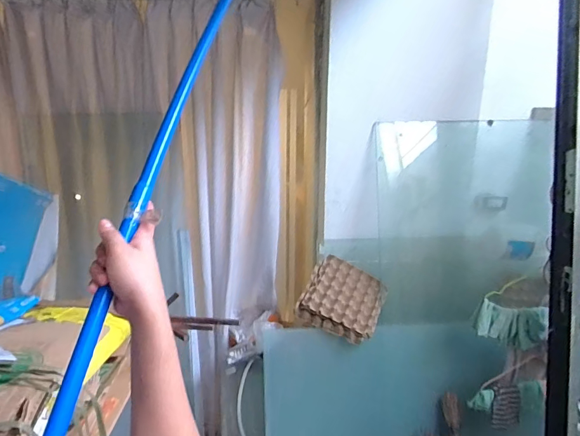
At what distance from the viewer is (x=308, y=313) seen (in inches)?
60.55

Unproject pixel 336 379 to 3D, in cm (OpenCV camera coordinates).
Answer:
(23.0, 81.8, 188.8)

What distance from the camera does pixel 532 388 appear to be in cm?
137.5

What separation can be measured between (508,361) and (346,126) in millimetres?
1099

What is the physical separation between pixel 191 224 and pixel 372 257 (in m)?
0.86

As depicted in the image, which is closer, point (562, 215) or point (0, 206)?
point (0, 206)

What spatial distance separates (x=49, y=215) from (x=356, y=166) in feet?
3.85

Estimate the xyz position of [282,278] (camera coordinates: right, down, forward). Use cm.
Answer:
(-4.1, 31.9, 197.2)

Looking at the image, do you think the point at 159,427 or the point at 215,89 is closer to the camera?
the point at 159,427

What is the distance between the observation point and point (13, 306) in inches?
36.91

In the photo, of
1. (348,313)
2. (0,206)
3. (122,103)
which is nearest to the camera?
(0,206)

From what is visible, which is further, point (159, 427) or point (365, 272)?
point (365, 272)

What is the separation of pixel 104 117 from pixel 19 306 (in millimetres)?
1080

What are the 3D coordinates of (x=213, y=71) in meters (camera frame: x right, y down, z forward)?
(-0.343, -0.636, 1.768)

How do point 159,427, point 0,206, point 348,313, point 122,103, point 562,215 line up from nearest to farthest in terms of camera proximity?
1. point 159,427
2. point 0,206
3. point 562,215
4. point 348,313
5. point 122,103

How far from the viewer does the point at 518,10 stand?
5.557 feet

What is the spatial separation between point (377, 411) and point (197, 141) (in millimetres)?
1473

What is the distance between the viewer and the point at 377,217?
1.67 meters

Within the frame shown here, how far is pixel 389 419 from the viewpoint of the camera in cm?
163.3

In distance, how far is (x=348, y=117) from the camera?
167.8cm

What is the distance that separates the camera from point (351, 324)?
149.8 centimetres

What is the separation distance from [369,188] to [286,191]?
0.39 metres

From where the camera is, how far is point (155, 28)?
1.69m
